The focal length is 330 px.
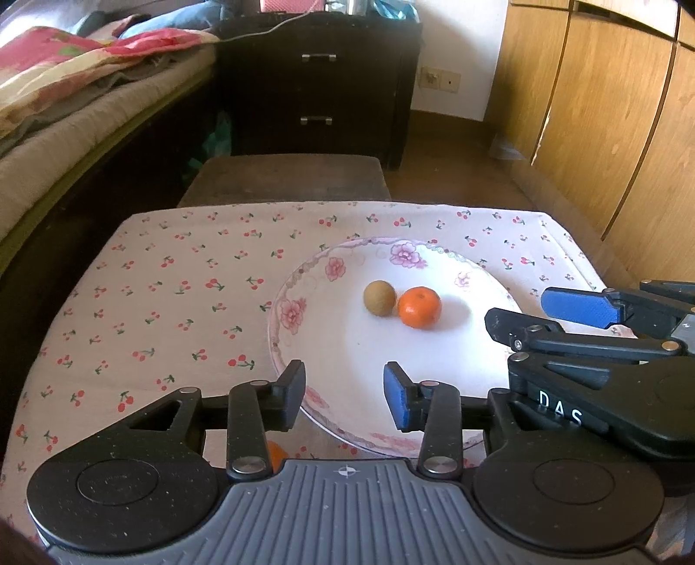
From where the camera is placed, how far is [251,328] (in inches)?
9.50

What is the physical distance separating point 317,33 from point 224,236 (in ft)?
2.36

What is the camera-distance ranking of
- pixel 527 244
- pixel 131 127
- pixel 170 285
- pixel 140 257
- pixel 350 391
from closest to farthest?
1. pixel 350 391
2. pixel 170 285
3. pixel 140 257
4. pixel 527 244
5. pixel 131 127

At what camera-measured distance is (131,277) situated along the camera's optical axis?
0.875 ft

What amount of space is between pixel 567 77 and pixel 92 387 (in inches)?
47.83

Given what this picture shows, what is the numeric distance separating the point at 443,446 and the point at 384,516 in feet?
0.09

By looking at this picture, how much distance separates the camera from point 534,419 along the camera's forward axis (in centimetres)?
7.8

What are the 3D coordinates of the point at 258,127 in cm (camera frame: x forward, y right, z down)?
(84.7, -26.3, -49.3)

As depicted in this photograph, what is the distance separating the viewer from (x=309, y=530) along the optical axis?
0.142ft

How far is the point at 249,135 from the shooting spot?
2.823 feet

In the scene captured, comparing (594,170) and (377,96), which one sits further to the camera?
(377,96)

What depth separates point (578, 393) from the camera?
70 millimetres

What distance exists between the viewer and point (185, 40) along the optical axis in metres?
0.47

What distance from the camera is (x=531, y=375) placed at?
0.09 m

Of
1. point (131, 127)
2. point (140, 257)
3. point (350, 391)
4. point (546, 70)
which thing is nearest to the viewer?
point (350, 391)

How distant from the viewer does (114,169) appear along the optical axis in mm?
343

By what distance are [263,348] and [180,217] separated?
21.7 cm

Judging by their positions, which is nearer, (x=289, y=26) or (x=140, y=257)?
(x=140, y=257)

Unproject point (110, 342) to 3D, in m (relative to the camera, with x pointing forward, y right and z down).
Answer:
(0.212, -0.193, 0.039)

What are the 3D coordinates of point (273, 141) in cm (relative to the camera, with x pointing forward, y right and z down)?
(88.6, -22.1, -45.8)

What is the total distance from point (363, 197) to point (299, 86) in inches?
24.23

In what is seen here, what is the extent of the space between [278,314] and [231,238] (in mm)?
147

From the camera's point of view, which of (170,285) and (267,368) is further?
(170,285)
